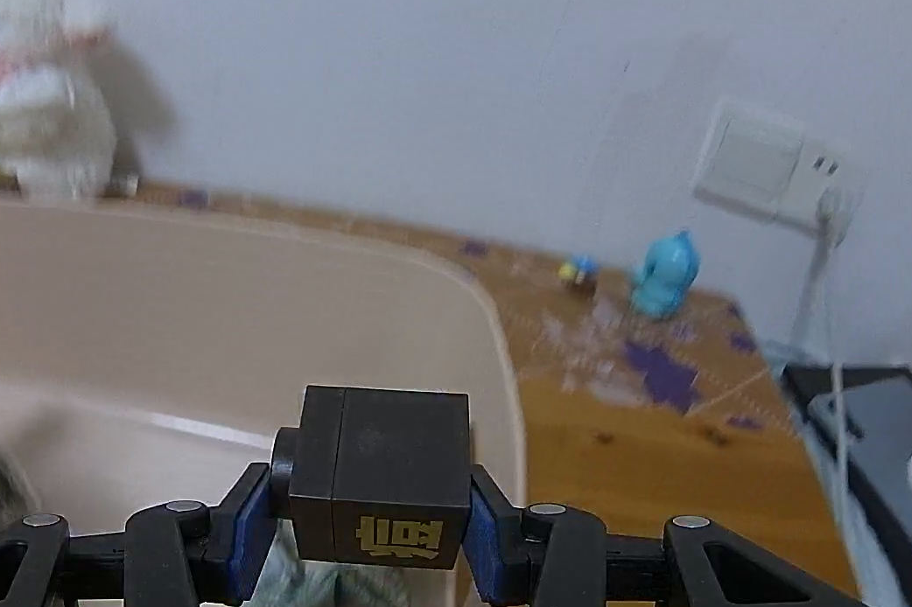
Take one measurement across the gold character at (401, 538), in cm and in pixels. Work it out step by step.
True size ≈ 1.6 cm
Endpoints: (357, 534), (440, 542)
Apparent size = sqrt((440 - 357)^2 + (542 - 534)^2) = 83 px
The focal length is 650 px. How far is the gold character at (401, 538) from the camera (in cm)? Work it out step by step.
Distance = focal length * true size / apparent size = 650 * 1.6 / 83 = 12.5 cm
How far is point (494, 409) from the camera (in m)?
0.205
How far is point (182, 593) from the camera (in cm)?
7.3
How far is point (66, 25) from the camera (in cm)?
41.1
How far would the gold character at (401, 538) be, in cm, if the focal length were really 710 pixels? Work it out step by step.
Distance = focal length * true size / apparent size = 710 * 1.6 / 83 = 13.7 cm
